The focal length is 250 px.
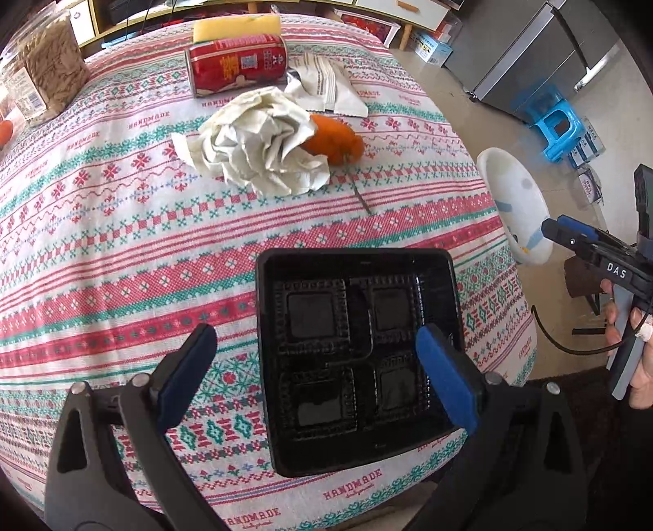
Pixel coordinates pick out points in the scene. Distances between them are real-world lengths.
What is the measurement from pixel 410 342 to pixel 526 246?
344 millimetres

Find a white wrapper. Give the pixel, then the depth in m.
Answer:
(326,82), 0.184 m

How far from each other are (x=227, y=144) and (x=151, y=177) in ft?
0.232

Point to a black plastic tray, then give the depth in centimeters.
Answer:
(358, 355), 14.1 centimeters

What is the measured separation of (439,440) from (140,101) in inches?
15.08

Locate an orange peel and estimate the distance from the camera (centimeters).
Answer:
(335, 138), 15.7 centimeters

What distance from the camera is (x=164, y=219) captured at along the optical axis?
0.459 feet

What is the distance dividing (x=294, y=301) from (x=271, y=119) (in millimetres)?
101

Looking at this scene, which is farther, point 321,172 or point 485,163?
point 485,163

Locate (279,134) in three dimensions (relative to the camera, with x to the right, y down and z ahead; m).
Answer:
(-0.020, -0.066, 0.123)

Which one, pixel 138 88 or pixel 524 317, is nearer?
pixel 138 88

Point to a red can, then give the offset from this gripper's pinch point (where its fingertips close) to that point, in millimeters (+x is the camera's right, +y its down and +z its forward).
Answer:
(237,65), offset (-63, -189, 22)

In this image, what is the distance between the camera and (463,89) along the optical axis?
3.138 feet

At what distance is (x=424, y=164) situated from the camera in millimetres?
205

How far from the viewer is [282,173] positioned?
160 millimetres

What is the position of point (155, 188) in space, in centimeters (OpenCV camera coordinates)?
(-11.1, -4.8, 14.4)

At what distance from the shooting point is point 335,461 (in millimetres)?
94

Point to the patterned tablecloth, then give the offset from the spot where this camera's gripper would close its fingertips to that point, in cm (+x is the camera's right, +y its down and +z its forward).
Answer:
(122, 261), offset (-12.3, -3.2, -0.6)

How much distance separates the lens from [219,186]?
6.11 inches

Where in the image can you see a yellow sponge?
[237,28]

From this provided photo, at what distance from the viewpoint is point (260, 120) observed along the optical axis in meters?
0.112

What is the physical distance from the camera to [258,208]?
0.157 m

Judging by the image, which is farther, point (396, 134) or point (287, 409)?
point (396, 134)
